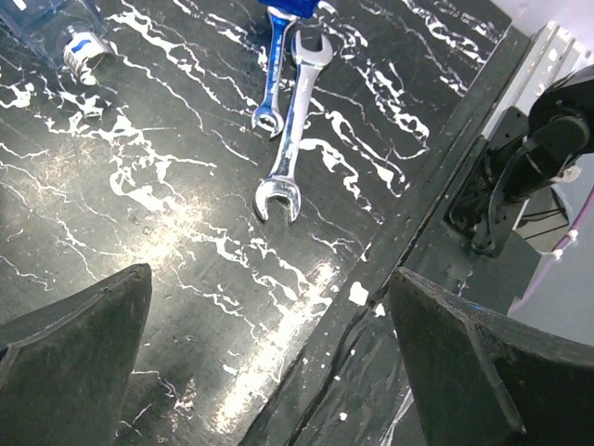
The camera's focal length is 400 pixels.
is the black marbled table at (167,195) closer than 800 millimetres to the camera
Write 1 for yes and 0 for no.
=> 1
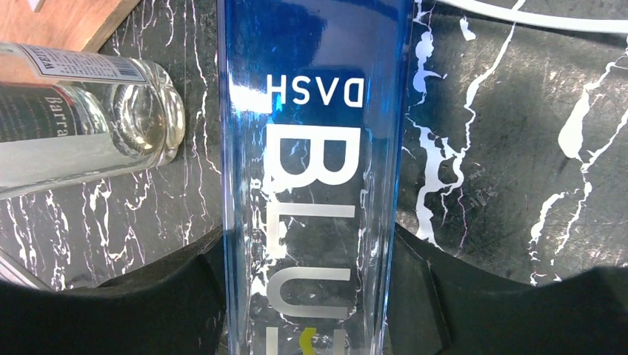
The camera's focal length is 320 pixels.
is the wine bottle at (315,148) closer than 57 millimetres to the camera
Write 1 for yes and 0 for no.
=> 0
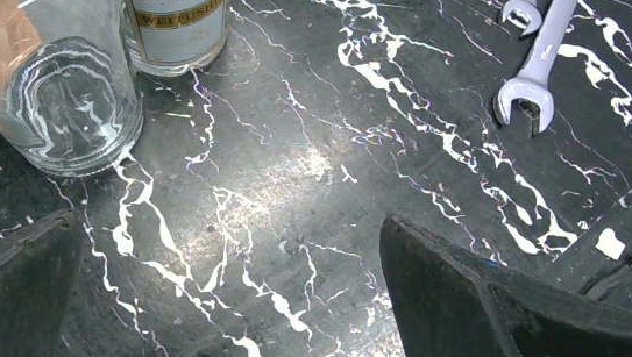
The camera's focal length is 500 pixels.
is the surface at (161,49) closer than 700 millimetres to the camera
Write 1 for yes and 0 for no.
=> 1
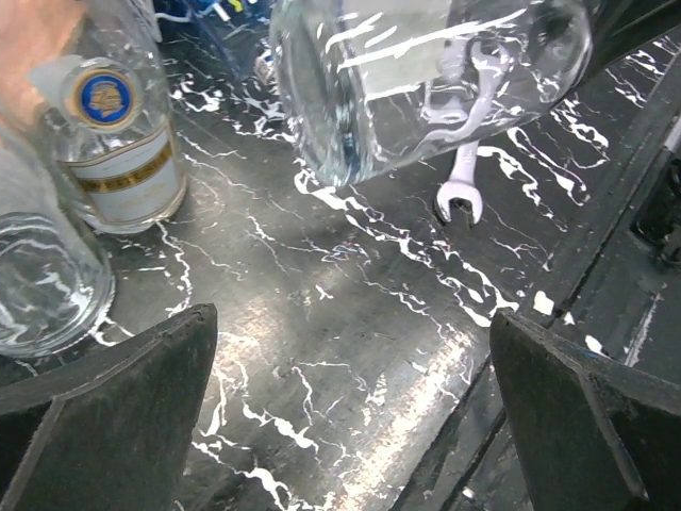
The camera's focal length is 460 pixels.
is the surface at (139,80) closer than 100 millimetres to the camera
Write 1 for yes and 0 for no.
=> 0
